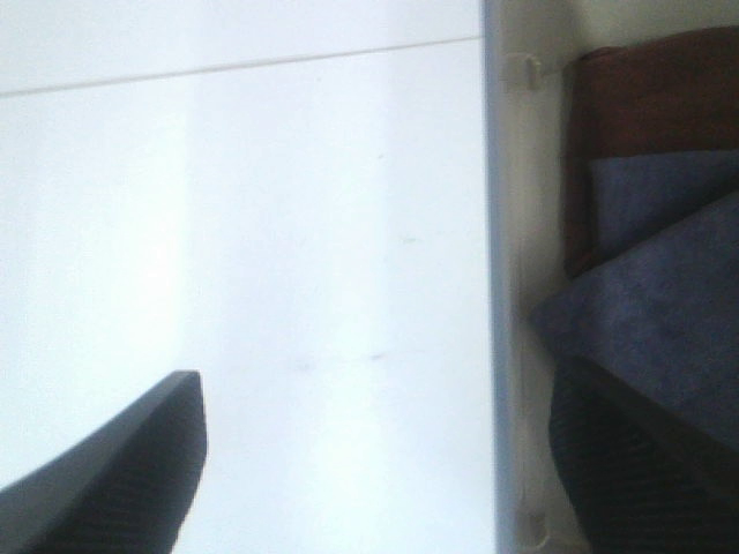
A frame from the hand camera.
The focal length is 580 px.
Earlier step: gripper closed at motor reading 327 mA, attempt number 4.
Q: So which is further, point (340,58) or the dark red towel located at (652,104)? Answer in a sentence.
A: Seen from the camera, of point (340,58) and the dark red towel located at (652,104) the further one is point (340,58).
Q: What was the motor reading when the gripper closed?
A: The motor reading was 327 mA when the gripper closed.
Q: Which of these is closer to the viewer: point (729,271) or point (184,441)? Answer in a sentence.
A: Of point (729,271) and point (184,441), nearest the camera position is point (184,441).
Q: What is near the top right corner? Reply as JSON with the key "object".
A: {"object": "dark red cloth"}
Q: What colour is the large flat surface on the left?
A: White, slightly bluish
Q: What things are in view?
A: A white surface, a beige tray or bin, a dark red cloth, dark blue cloth, and two dark gripper fingers are in view.
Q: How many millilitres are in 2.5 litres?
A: There are 2500 millilitres in 2.5 litres.
